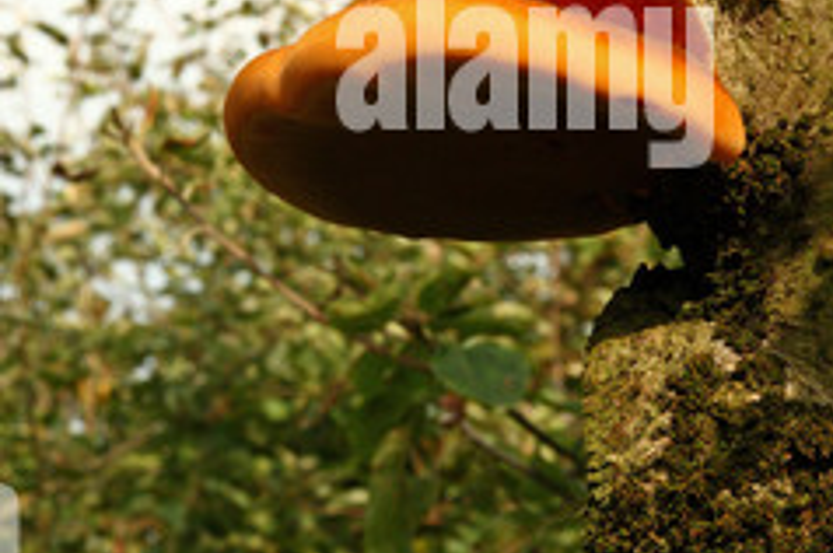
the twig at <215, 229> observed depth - 54 inches
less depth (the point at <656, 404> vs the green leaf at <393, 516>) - The point at <656, 404>
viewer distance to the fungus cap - 27 inches
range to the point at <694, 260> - 28 inches
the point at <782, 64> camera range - 28 inches
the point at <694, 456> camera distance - 27 inches
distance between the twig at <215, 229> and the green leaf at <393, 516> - 9 inches
